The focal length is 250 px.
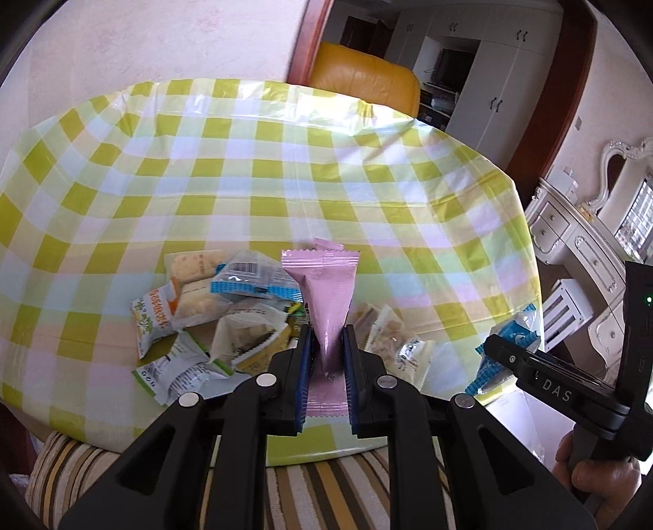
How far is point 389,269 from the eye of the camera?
0.34 metres

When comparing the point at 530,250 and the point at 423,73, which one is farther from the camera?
the point at 423,73

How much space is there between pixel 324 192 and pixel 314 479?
1.369ft

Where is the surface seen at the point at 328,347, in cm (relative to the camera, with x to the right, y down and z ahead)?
(0.0, 3.5, 11.3)

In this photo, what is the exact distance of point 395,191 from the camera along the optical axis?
1.536 feet

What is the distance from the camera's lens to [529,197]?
1.15m

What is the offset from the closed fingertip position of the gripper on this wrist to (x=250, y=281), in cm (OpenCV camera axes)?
(-6.1, -2.6, 6.3)

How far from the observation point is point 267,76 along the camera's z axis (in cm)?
55.7

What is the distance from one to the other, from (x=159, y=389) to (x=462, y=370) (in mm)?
310

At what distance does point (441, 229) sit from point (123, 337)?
505mm

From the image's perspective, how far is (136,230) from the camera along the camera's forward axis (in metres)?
0.27

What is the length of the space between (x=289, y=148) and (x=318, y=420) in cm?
48.0

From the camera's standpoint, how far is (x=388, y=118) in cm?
53.8

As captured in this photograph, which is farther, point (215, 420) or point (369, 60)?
point (369, 60)

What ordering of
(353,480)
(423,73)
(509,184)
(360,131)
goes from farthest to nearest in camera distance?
(423,73), (360,131), (509,184), (353,480)

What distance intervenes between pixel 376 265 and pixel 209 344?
230mm

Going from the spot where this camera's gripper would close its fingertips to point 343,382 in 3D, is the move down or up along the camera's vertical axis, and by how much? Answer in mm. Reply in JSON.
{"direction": "down", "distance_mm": 19}

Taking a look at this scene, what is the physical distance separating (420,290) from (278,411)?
0.30m

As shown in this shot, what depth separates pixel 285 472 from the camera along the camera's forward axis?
0.15 metres

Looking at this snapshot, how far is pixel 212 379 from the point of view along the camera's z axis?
0.19 metres

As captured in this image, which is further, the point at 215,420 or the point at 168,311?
the point at 168,311

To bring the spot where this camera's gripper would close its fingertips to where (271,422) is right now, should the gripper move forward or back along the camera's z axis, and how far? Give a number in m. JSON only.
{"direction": "back", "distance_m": 0.069}

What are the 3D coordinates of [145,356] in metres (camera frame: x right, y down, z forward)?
(-0.166, 0.078, 0.175)

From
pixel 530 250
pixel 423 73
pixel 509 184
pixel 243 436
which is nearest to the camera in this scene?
pixel 243 436

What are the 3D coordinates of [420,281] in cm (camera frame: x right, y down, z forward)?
(13.2, 1.4, 33.9)

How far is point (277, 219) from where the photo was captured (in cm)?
35.3

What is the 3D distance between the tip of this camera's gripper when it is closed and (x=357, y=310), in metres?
0.15
